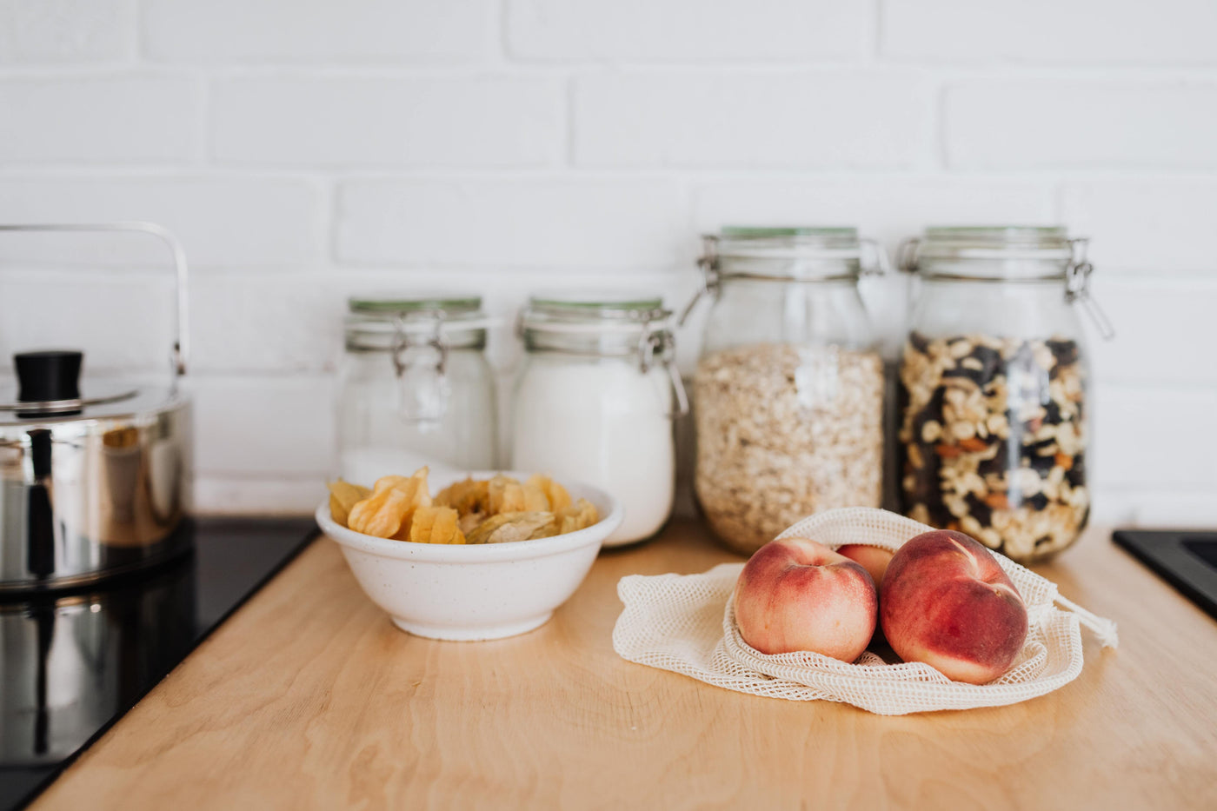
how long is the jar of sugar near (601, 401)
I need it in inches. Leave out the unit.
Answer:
6.3
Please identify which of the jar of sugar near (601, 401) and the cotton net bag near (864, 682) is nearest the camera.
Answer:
cotton net bag
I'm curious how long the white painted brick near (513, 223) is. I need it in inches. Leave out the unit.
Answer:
9.6
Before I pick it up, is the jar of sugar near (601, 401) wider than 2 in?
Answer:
yes
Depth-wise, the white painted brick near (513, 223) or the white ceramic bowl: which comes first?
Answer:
white ceramic bowl
